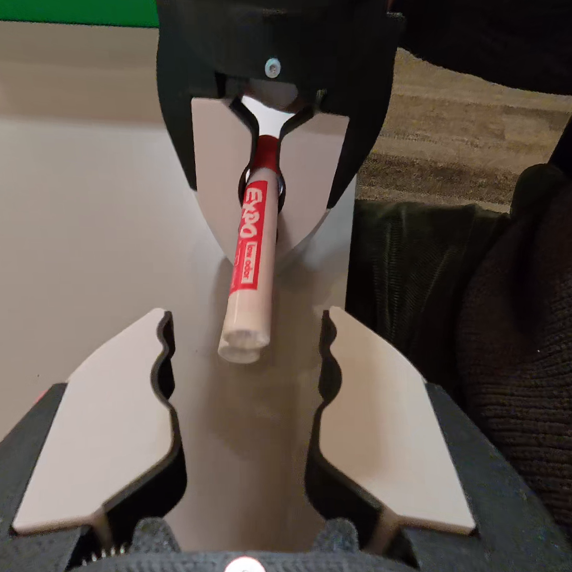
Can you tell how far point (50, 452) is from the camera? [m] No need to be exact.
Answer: 0.06 m
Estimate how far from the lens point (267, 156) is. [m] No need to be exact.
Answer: 0.19 m
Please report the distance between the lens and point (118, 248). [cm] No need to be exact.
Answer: 24 cm
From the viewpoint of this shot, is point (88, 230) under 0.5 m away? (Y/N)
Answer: Y
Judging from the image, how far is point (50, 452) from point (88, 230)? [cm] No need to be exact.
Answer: 21 cm
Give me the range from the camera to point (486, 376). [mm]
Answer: 208 mm
